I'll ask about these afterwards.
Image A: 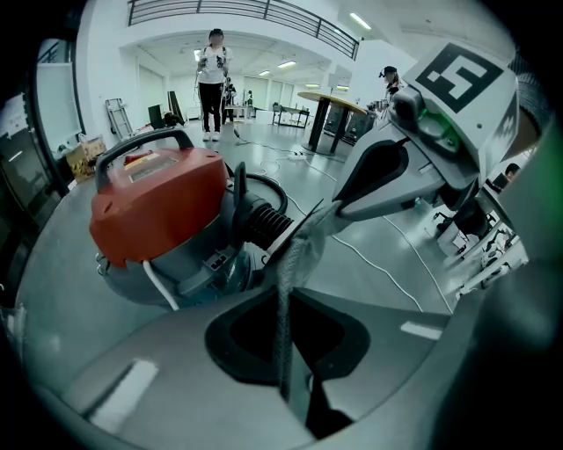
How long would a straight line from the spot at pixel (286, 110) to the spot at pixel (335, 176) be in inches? 137.3
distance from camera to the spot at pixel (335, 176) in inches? 48.9
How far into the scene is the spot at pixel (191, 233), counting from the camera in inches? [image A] 5.0
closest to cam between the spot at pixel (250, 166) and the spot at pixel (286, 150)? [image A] spot at pixel (250, 166)
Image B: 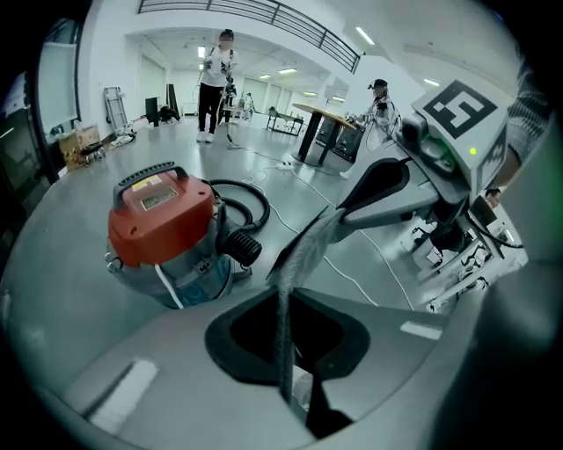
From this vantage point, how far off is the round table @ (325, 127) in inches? 138.0
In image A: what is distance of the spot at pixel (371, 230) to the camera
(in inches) 29.7
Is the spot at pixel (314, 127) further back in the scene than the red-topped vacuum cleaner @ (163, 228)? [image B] Yes.
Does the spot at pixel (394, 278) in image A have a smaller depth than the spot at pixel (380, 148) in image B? No.
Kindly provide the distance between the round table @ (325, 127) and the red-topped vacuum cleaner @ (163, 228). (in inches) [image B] 186.8
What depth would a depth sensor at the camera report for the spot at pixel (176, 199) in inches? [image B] 7.0
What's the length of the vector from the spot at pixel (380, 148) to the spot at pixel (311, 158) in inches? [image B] 91.5
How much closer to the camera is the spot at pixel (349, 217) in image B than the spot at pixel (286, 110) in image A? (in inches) 121.1
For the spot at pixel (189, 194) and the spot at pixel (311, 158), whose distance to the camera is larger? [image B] spot at pixel (311, 158)
